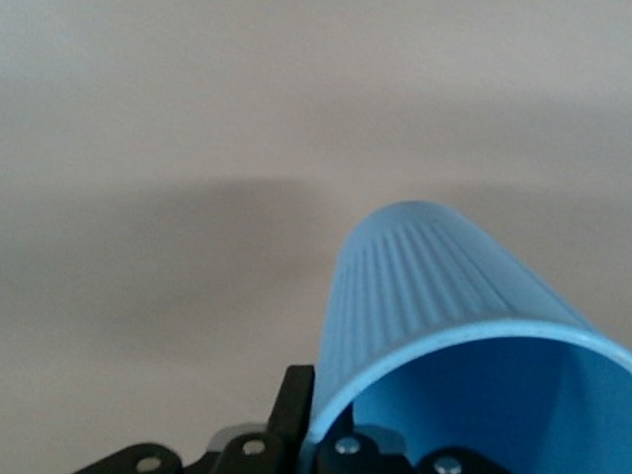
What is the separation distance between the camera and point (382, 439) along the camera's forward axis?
13.5 centimetres

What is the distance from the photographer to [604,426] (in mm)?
151

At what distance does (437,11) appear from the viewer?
27.6 centimetres

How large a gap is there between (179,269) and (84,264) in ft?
0.143

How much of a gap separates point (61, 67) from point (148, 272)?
10.1cm

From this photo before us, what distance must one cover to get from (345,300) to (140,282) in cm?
16.1

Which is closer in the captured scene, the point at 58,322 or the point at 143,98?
the point at 143,98

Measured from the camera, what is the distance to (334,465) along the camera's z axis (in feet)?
0.378

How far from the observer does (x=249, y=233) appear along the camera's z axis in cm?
29.6

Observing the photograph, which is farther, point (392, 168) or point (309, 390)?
point (392, 168)

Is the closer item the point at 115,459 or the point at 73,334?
the point at 115,459

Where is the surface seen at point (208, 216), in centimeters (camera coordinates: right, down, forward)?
(-5.1, -1.0, 29.2)

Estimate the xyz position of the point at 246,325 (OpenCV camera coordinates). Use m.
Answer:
(-0.035, 0.044, 0.308)

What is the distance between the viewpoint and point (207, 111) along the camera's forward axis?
10.99 inches

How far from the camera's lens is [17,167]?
278 millimetres

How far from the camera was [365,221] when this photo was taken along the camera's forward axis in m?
0.242

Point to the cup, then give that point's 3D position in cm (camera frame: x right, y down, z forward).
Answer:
(474, 302), at (3.3, 1.4, 12.6)

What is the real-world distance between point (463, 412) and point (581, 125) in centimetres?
17.5
